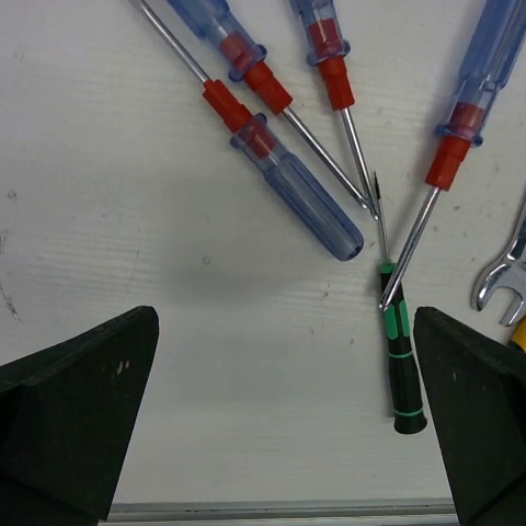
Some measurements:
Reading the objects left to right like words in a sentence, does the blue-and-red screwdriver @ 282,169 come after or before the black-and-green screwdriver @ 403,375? before
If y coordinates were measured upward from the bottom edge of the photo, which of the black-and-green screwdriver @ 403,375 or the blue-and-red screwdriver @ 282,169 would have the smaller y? the black-and-green screwdriver
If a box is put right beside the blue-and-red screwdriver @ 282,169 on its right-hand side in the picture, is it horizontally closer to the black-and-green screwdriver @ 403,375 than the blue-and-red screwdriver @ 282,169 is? yes
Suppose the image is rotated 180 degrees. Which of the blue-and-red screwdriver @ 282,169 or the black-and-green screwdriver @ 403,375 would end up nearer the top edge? the black-and-green screwdriver
